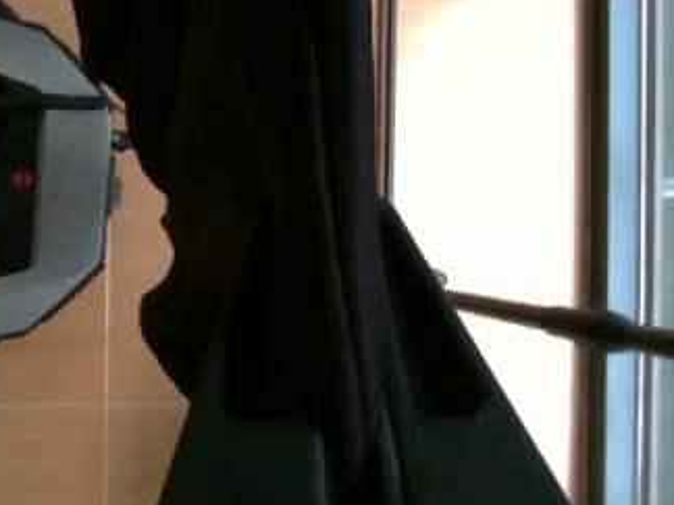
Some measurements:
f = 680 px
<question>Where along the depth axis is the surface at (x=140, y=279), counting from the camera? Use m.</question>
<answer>The surface at (x=140, y=279) sits about 1.21 metres away.</answer>
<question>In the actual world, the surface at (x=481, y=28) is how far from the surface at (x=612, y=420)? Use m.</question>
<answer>About 0.83 metres apart.</answer>
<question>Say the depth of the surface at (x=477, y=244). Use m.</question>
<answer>The surface at (x=477, y=244) sits about 1.34 metres away.</answer>
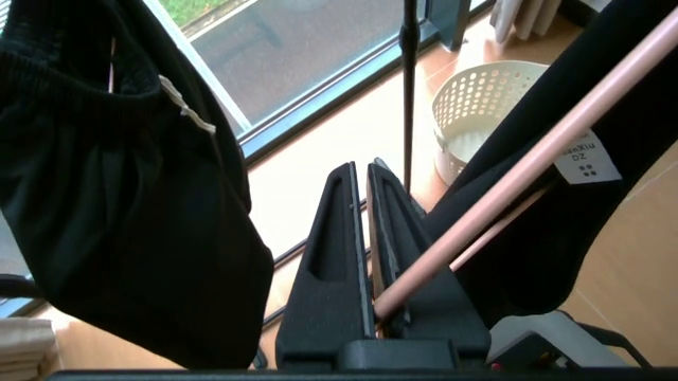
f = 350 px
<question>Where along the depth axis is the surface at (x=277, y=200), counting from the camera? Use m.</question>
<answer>The surface at (x=277, y=200) sits about 1.41 metres away.</answer>
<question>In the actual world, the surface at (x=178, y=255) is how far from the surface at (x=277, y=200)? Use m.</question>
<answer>About 1.06 metres apart.</answer>
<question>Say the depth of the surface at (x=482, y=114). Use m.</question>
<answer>The surface at (x=482, y=114) sits about 1.28 metres away.</answer>
